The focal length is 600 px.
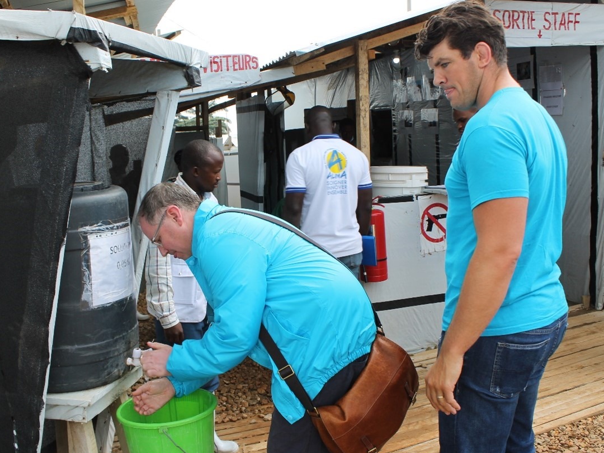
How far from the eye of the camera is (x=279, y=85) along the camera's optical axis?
20.8ft

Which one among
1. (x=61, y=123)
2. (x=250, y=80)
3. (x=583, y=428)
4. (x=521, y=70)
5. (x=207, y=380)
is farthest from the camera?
(x=521, y=70)

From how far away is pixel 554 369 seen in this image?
4.89m

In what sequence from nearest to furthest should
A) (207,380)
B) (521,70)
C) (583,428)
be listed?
(207,380)
(583,428)
(521,70)

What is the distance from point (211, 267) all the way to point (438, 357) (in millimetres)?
786

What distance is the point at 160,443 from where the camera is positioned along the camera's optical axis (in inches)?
83.0

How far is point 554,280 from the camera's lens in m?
1.93

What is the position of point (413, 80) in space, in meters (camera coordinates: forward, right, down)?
(6.82, 1.27, -1.67)

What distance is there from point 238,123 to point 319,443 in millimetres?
6746

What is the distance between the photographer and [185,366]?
6.70 ft

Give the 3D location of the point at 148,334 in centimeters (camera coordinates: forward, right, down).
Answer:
(594, -153, 108)

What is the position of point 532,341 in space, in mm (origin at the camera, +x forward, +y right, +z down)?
(1855, 709, 354)

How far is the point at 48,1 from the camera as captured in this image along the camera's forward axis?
7.54m

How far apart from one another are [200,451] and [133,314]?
1.85 feet

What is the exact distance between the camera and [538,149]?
1.77 m

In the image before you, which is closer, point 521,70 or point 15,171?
point 15,171

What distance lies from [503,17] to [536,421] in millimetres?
3413

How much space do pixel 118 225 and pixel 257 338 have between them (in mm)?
628

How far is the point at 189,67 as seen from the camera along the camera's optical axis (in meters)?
2.64

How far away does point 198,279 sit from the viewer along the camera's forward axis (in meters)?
2.17

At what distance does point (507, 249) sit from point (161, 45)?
150cm

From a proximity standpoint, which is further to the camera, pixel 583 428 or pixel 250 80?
pixel 250 80
